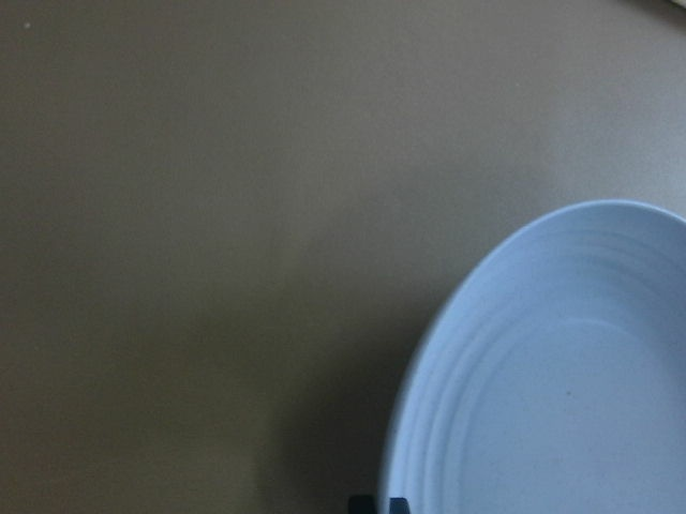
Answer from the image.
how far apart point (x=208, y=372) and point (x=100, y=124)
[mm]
around 102 millimetres
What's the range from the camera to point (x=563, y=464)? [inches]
around 8.3 inches
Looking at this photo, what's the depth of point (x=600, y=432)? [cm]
around 21.7 centimetres
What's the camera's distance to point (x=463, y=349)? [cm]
around 19.0 centimetres
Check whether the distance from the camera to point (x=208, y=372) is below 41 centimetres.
yep
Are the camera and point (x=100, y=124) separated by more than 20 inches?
nope
